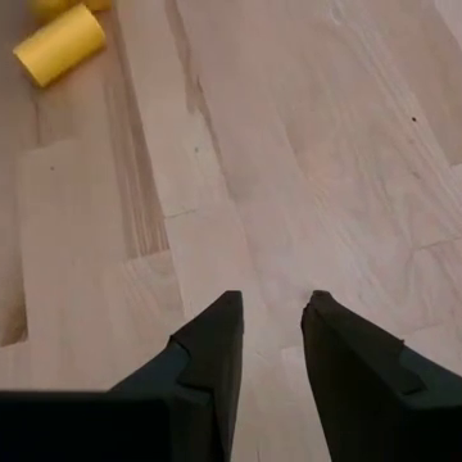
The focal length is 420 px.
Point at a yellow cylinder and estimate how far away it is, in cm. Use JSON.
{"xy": [71, 37], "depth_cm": 29.2}
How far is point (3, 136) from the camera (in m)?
0.30
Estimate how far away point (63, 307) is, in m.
0.25
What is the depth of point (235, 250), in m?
0.26
